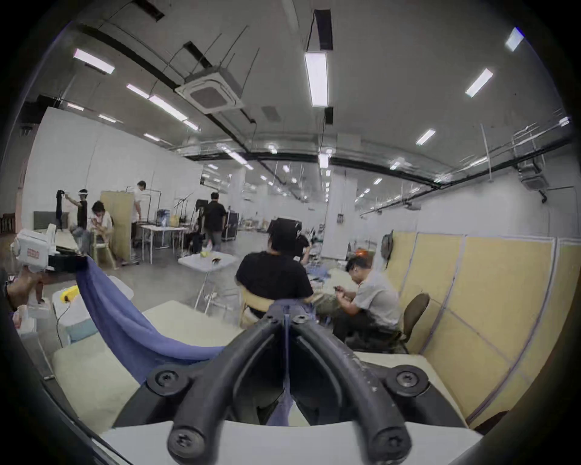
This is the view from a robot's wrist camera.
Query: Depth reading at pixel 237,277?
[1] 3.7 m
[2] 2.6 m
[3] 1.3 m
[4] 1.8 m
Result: [3]
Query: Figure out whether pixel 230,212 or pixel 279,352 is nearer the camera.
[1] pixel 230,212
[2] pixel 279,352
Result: [2]
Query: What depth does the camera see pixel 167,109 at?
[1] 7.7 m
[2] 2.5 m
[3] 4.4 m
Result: [2]
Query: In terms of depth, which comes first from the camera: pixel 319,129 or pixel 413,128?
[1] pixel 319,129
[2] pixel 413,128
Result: [2]
